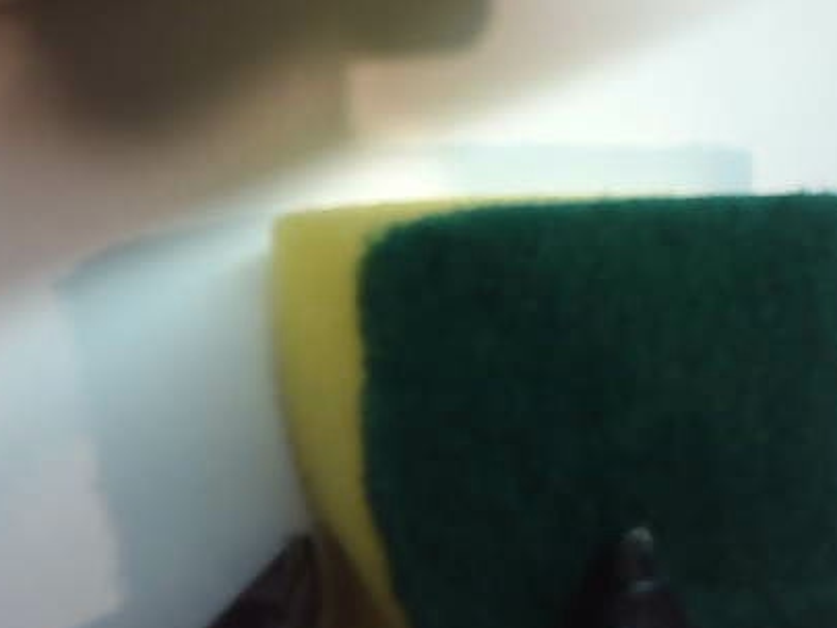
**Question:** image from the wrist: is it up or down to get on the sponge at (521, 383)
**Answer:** Up.

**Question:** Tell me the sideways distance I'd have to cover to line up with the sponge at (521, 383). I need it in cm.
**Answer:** Right 0.6 centimeters.

